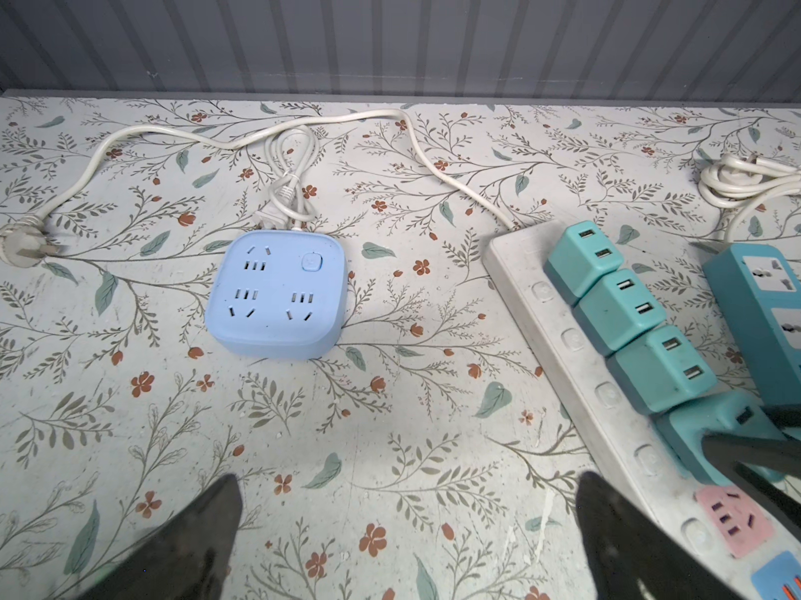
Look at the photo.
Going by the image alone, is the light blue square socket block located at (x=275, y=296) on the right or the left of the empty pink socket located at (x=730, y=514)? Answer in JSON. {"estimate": "left"}
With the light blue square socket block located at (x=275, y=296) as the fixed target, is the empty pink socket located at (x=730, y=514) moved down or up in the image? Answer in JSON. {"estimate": "up"}
